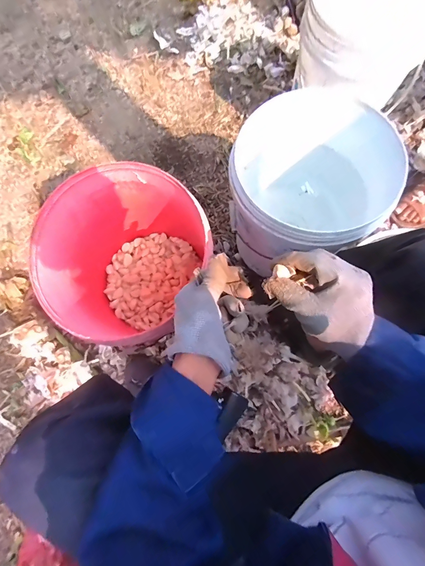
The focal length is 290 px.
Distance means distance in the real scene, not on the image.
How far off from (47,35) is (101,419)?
1.381 m

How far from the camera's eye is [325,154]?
0.655 meters

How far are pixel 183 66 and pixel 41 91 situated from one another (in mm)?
502

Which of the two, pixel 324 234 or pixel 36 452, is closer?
pixel 36 452

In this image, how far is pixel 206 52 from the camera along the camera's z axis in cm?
102.8

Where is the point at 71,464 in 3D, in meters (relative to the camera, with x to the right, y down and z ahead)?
(-0.151, 0.194, 0.309)

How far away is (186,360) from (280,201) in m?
0.592

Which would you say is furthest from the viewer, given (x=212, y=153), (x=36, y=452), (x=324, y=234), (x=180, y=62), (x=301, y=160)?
(x=180, y=62)

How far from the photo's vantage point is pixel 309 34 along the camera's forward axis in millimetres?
665

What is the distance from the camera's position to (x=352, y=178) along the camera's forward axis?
0.648m

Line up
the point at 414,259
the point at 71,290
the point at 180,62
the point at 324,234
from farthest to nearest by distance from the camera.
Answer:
the point at 180,62
the point at 71,290
the point at 324,234
the point at 414,259

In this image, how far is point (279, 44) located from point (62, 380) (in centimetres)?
131.3

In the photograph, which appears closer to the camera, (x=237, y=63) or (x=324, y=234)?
(x=324, y=234)

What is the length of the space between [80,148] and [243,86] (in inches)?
23.63

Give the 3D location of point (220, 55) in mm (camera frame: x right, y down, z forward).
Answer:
(28, -811, 1032)

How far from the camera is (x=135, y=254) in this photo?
772mm

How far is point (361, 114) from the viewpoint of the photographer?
21.34 inches

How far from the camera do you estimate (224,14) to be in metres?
1.057

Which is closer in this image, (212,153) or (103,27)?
(212,153)

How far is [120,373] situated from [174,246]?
368mm

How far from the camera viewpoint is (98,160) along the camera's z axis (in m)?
0.942

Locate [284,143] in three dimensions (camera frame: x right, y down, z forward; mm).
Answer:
(166, -322, 669)

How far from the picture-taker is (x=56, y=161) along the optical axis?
93.2 centimetres
